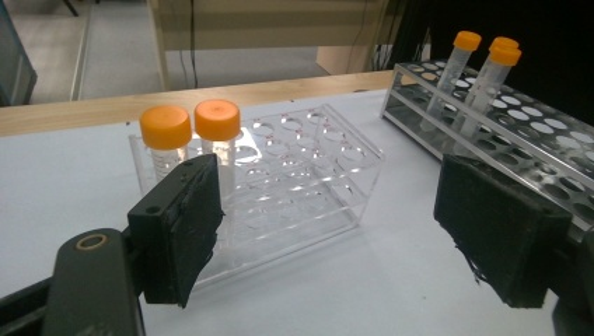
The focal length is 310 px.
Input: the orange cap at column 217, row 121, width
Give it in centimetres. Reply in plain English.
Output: The width of the orange cap at column 217, row 121 is 2.0 cm.
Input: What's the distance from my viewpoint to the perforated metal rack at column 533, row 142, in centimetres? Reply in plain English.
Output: The estimated depth of the perforated metal rack at column 533, row 142 from the camera is 25.1 cm.
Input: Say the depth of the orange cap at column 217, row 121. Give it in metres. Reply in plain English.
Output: The orange cap at column 217, row 121 lies at roughly 0.134 m from the camera.
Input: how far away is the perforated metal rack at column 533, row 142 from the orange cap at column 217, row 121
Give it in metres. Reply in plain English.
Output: As the crow flies, the orange cap at column 217, row 121 to the perforated metal rack at column 533, row 142 is 0.259 m.
